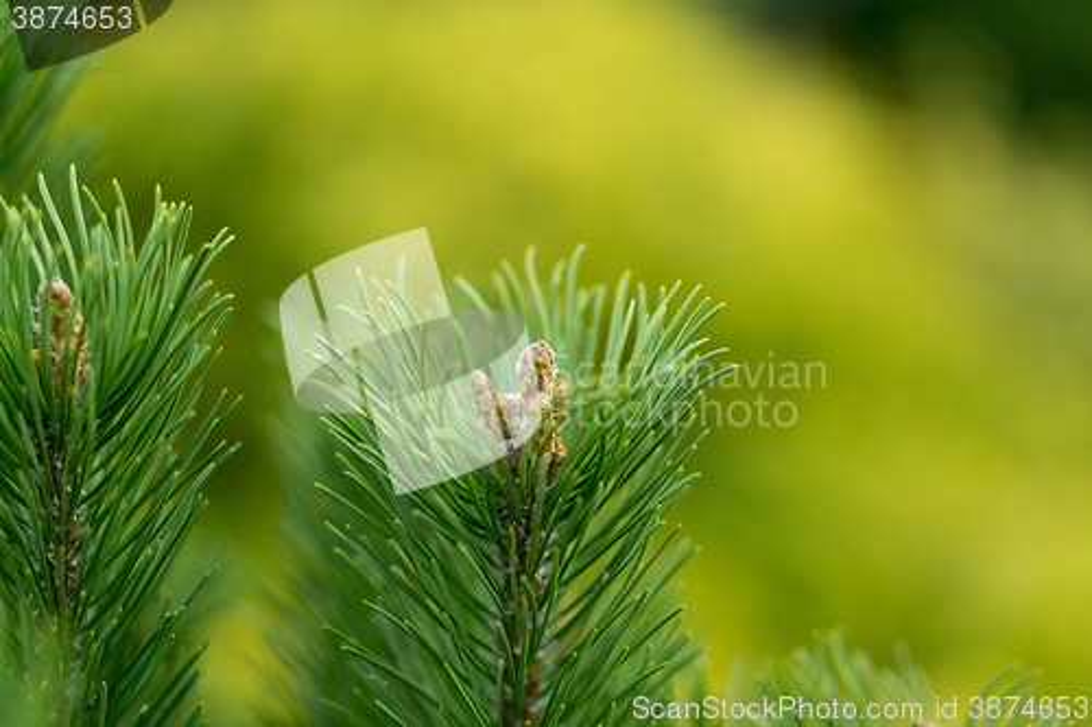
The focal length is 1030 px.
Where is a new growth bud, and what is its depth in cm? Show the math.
Location: (62, 337)
Edge pixels: (53, 278), (77, 396)
Span in pixels = √((77 - 53)² + (396 - 278)²) = 120 px
Actual span ≈ 2.5 cm
Distance = focal length × actual span / span in pixels = 1030 × 2.5 / 120 = 21.5 cm
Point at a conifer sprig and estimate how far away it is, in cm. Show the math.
Location: (538, 527)
Edge pixels: (442, 723), (660, 291)
Span in pixels = √((660 - 442)² + (723 - 291)²) = 484 px
Actual span ≈ 11.8 cm
Distance = focal length × actual span / span in pixels = 1030 × 11.8 / 484 = 25.1 cm
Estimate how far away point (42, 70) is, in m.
0.31
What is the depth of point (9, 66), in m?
0.30
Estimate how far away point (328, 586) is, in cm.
31.9
